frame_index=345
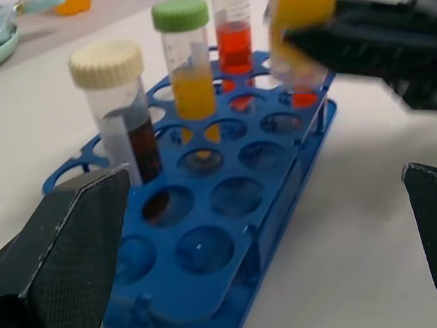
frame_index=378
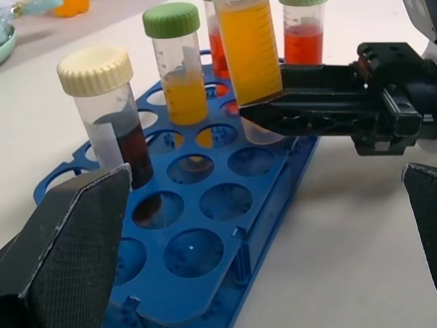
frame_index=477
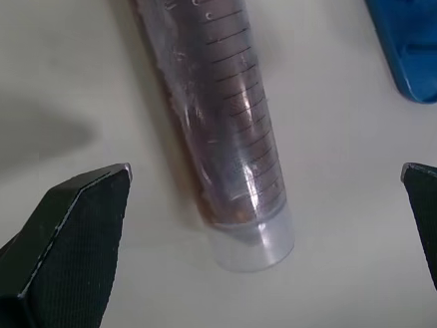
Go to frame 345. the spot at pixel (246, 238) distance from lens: 0.17 metres.
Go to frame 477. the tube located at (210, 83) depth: 0.10 metres.
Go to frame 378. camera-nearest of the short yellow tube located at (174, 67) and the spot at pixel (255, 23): The spot at pixel (255, 23).
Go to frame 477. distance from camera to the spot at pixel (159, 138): 0.12 metres.
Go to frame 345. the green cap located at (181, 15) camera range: 0.22 metres.
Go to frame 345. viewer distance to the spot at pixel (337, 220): 0.23 metres.
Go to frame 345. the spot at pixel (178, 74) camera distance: 0.25 metres.
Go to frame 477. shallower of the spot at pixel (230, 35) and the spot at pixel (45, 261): The spot at pixel (45, 261).
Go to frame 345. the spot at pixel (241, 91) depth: 0.29 metres.
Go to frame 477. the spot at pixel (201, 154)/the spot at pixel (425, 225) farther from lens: The spot at pixel (201, 154).
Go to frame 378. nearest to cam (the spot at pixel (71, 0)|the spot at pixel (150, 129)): The spot at pixel (150, 129).
